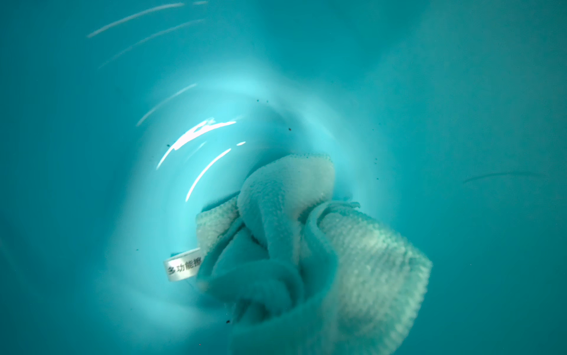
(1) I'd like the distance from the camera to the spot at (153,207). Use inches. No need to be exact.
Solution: From the viewpoint of this photo, the spot at (153,207) is 4 in away.
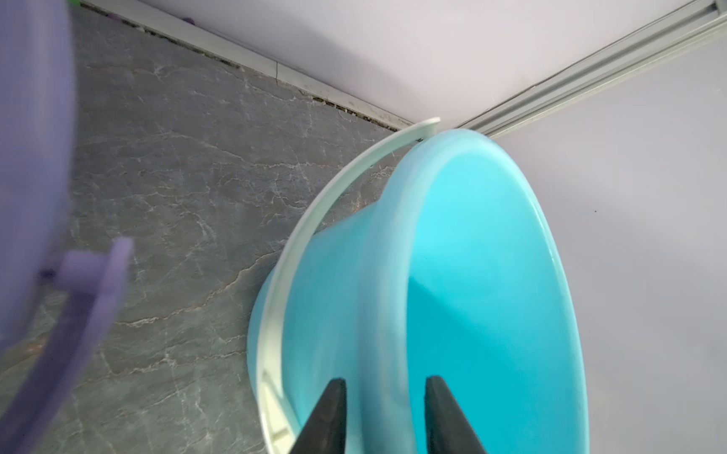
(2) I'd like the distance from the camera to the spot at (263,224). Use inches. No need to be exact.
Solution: From the viewpoint of this photo, the spot at (263,224) is 10 in away.
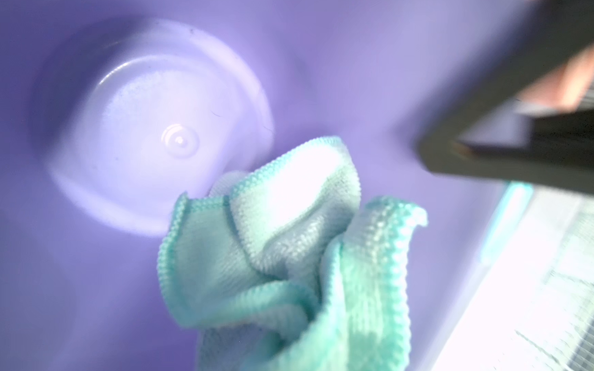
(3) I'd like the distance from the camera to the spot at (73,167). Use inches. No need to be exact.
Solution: From the viewpoint of this photo, the spot at (73,167) is 6 in away.
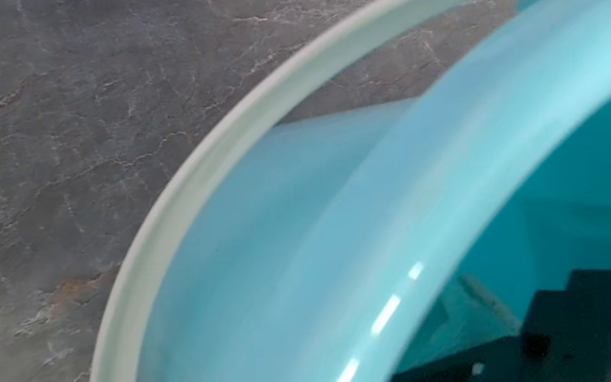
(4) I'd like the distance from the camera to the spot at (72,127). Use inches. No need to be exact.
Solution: From the viewpoint of this photo, the spot at (72,127) is 10 in away.
